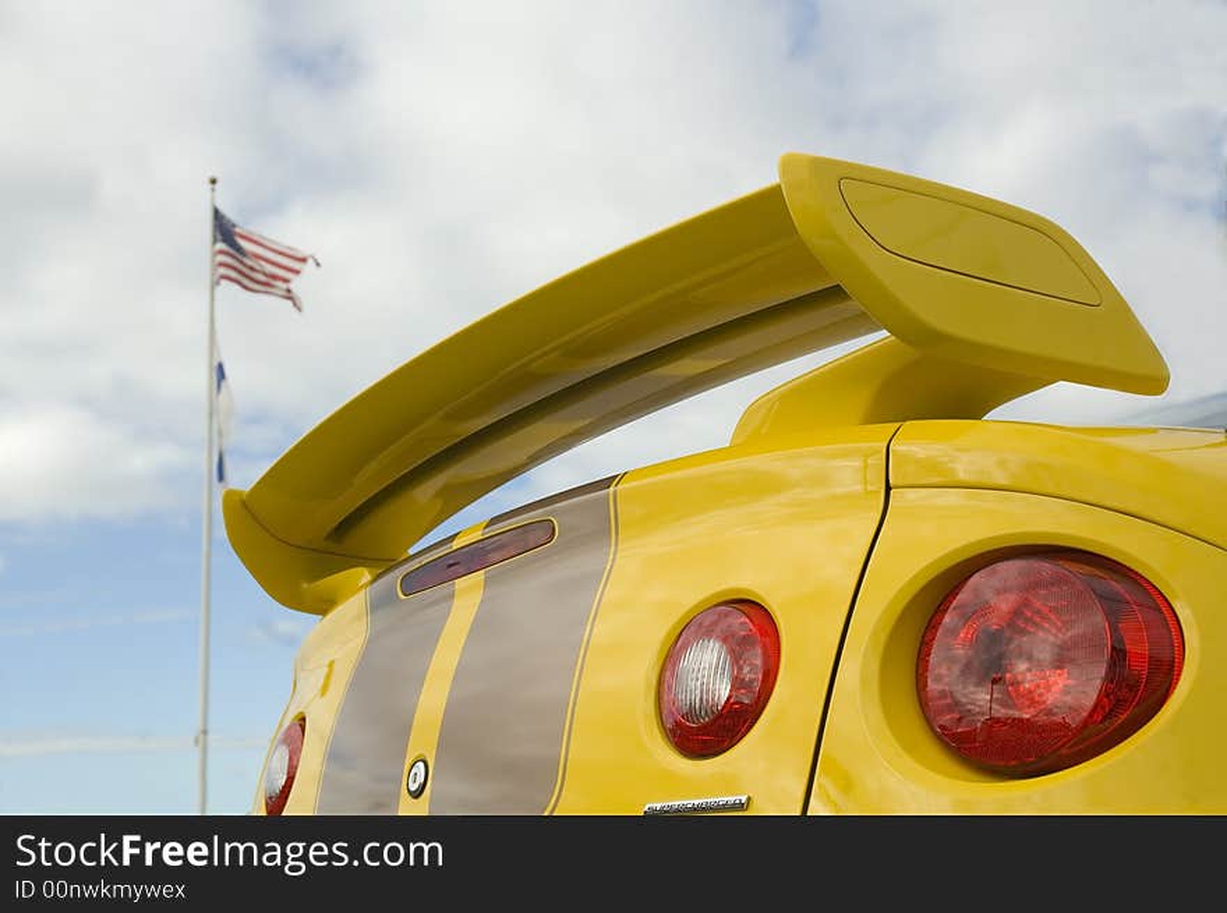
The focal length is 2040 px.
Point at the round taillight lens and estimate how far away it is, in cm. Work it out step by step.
Location: (1047, 661)
Opposite edges: (922, 700), (1176, 622)
Span in the image = sqrt((1176 - 922)^2 + (700 - 622)^2) = 266 px
Physical span ≈ 18.3 cm
Distance from the camera = focal length * physical span / span in the image = 2040 * 18.3 / 266 = 140.3 cm
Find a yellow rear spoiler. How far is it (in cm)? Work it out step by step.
Location: (697, 336)
Opposite edges: (223, 503), (1074, 246)
Span in the image = sqrt((1074 - 223)^2 + (503 - 246)^2) = 889 px
Physical span ≈ 78.9 cm
Distance from the camera = focal length * physical span / span in the image = 2040 * 78.9 / 889 = 181.1 cm
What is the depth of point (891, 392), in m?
1.754
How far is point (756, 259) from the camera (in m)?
1.743
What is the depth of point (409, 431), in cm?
204.8
